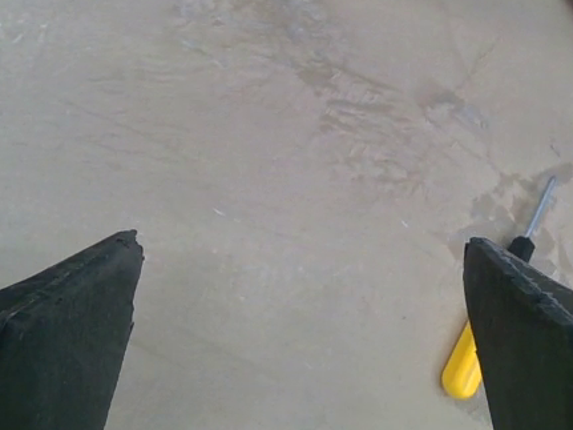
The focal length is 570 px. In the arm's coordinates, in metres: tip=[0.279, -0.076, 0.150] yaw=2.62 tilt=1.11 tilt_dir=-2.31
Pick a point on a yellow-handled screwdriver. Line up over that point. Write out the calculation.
Yellow-handled screwdriver: at (463, 368)
Going straight down, the gripper lands at: (199, 263)
Error right in the image ≈ 0.140 m
Error up in the image ≈ -0.052 m
Image right, in the arm's axes = (cos(yaw), sin(yaw)) = (cos(2.62), sin(2.62)) = (-0.867, 0.498)
Image up, in the arm's axes = (-sin(yaw), cos(yaw)) = (-0.498, -0.867)
Move = error right × image right + error up × image up = 0.140 × (-0.867, 0.498) + (-0.052) × (-0.498, -0.867) = (-0.095, 0.115) m
Target = tip + move = (0.279, -0.076) + (-0.095, 0.115) = (0.184, 0.039) m
Length of the move = √((-0.095)² + 0.115²) = 0.149 m
Already lined up (within 0.02 m)? 0.149 ≥ 0.02, so no
